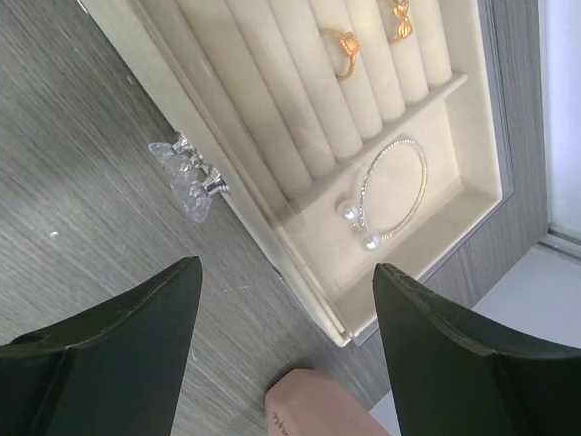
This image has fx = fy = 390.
The depth of pixel (153, 359) is ten centimetres.
Along the camera's viewing axis, pixel (512, 342) is seven centimetres out.
Pixel (258, 330) has a depth from the camera of thirty-one centimetres.
The camera is separated from pixel (7, 60) by seventeen centimetres.
The distance between the lens and pixel (336, 233) is twenty centimetres.
